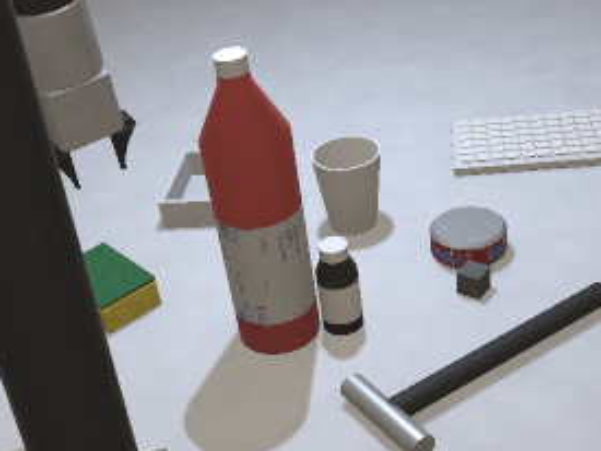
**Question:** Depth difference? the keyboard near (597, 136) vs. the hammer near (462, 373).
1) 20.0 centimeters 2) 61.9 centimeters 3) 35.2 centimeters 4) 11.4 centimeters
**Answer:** 3

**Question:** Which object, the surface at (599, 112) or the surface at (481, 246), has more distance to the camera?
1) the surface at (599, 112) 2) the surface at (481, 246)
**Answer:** 1

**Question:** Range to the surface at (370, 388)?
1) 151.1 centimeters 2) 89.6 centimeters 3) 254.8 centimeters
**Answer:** 2

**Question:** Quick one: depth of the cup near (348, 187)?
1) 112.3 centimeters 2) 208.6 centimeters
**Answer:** 1

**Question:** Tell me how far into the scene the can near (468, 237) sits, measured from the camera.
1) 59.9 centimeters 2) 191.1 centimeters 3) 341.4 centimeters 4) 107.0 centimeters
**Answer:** 4

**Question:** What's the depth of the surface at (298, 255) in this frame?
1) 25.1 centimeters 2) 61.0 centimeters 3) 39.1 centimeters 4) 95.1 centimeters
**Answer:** 4

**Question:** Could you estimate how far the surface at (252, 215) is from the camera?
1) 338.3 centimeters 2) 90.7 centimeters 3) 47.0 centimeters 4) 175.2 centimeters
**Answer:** 2

